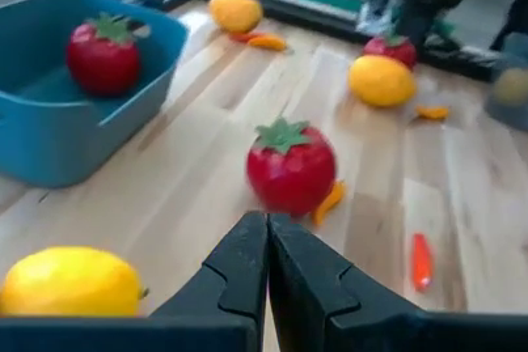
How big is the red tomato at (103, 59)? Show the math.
Physical size ≈ 7.0 cm
Opposite edges: (89, 23), (117, 96)
Size in pixels = sqrt((117 - 89)^2 + (96 - 23)^2) = 78 px
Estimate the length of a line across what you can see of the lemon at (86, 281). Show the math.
Physical size ≈ 6.3 cm
Opposite edges: (4, 281), (139, 281)
Size in pixels = 139 - 4 = 135 px
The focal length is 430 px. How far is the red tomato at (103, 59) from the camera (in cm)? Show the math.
Depth = focal length * physical size / size in pixels = 430 * 7.0 / 78 = 38.6 cm
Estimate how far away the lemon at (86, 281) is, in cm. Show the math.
Depth = focal length * physical size / size in pixels = 430 * 6.3 / 135 = 20.1 cm
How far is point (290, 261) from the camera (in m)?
0.077
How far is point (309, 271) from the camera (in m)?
0.071
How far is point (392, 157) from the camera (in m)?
0.427
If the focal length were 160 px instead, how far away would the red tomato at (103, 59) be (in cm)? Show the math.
Depth = focal length * physical size / size in pixels = 160 * 7.0 / 78 = 14.4 cm
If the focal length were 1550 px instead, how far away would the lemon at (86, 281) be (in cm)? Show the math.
Depth = focal length * physical size / size in pixels = 1550 * 6.3 / 135 = 72.3 cm
